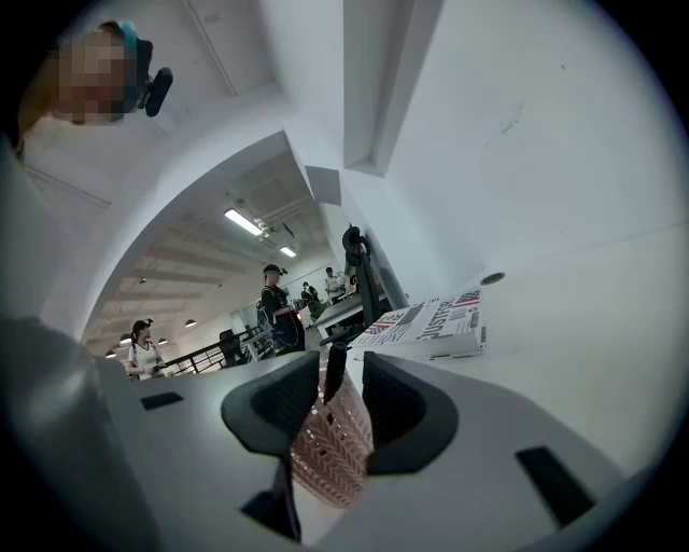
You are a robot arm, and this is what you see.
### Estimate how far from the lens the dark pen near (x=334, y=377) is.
0.3 feet

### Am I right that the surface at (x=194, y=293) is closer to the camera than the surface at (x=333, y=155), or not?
nope

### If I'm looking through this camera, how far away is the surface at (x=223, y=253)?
13.1 feet

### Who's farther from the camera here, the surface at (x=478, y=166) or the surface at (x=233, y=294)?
the surface at (x=233, y=294)

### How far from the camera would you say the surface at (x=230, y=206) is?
8.1 feet

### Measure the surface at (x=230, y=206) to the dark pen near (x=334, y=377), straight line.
11.1 feet

